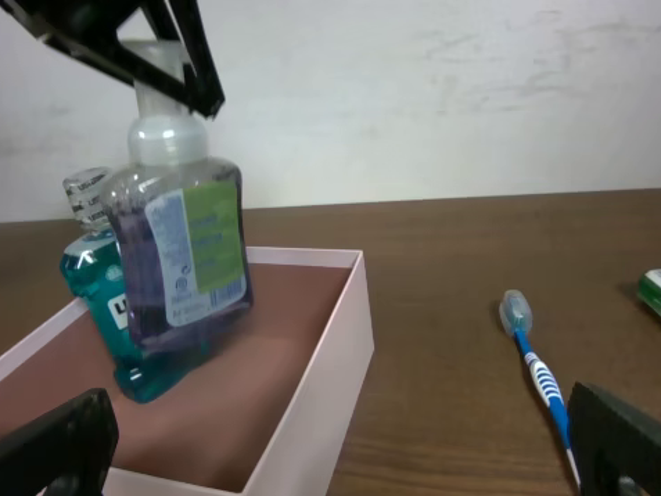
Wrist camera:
If the image were mirrored left to right before planning, on which side, right or left, would the mouthwash bottle at x=147, y=373 appear?
=> Right
If the mouthwash bottle at x=147, y=373 were shoved to the left across the picture, would it head toward the middle or the edge?
=> The edge
